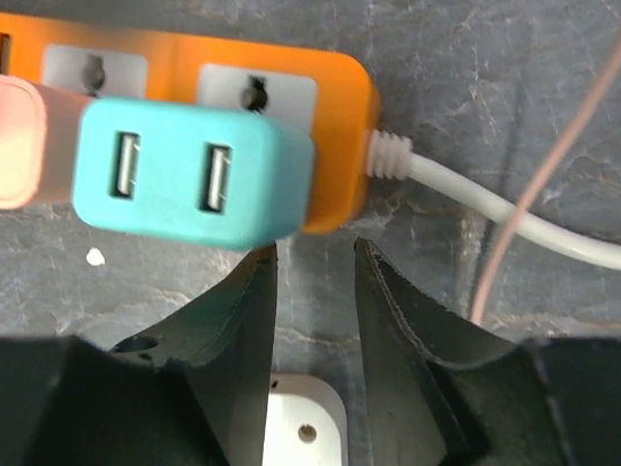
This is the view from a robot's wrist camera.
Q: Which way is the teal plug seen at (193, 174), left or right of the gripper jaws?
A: Pretty sure it's left.
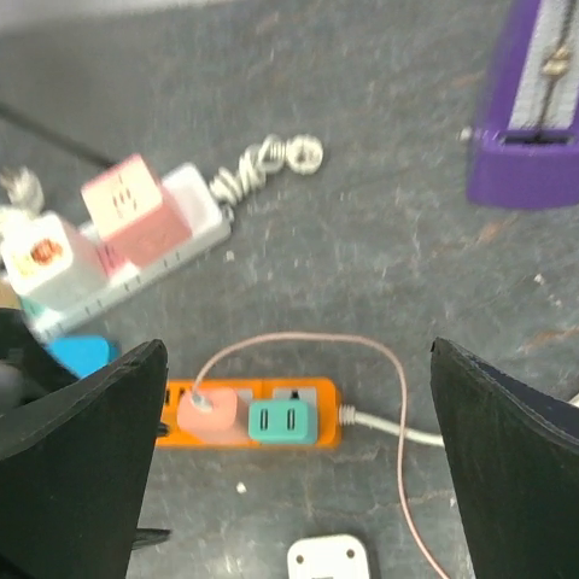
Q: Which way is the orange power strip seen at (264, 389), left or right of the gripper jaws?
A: Pretty sure it's left.
